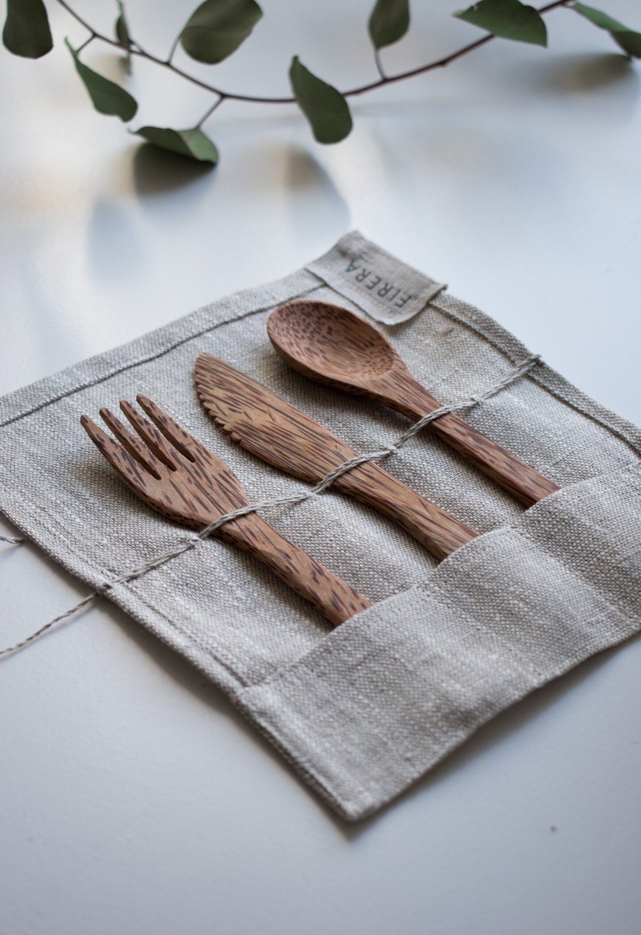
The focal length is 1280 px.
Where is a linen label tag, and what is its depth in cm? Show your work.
Location: (375, 279)
Edge pixels: (321, 257), (425, 304)
Span in the image = √((425 - 321)² + (304 - 257)²) = 114 px
Real span ≈ 4.7 cm
Distance = focal length · real span / span in the image = 1280 · 4.7 / 114 = 52.8 cm
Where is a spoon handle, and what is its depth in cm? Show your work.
Location: (469, 441)
Edge pixels: (381, 382), (546, 495)
Span in the image = √((546 - 381)² + (495 - 382)²) = 200 px
Real span ≈ 7.0 cm
Distance = focal length · real span / span in the image = 1280 · 7.0 / 200 = 44.8 cm
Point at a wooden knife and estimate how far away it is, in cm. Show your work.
Location: (318, 455)
Edge pixels: (194, 373), (461, 544)
Span in the image = √((461 - 194)² + (544 - 373)²) = 317 px
Real span ≈ 11.1 cm
Distance = focal length · real span / span in the image = 1280 · 11.1 / 317 = 44.8 cm
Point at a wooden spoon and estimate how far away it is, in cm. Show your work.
Location: (388, 382)
Edge pixels: (276, 309), (553, 492)
Span in the image = √((553 - 276)² + (492 - 309)²) = 332 px
Real span ≈ 12.4 cm
Distance = focal length · real span / span in the image = 1280 · 12.4 / 332 = 47.8 cm
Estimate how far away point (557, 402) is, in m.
0.477
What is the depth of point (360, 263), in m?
0.534
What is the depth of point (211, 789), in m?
0.376
